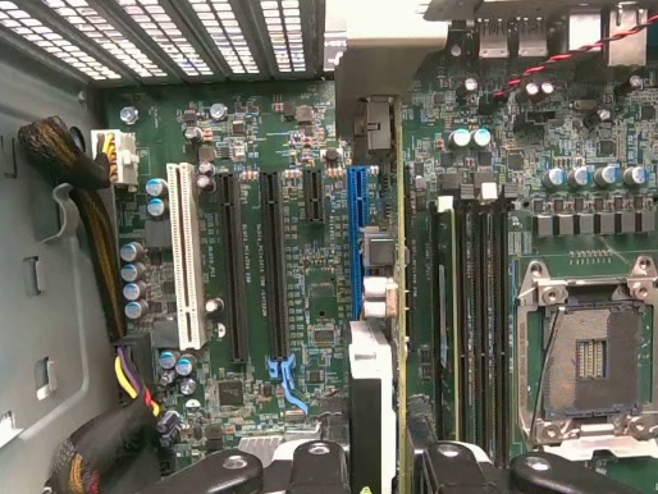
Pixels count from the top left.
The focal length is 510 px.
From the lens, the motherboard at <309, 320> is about 10in away.
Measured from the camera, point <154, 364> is 10in away.
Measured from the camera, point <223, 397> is 10in away.
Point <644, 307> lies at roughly 10in from the camera.
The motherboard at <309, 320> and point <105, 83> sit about 6in from each other.
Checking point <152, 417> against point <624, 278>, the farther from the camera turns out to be point <624, 278>.
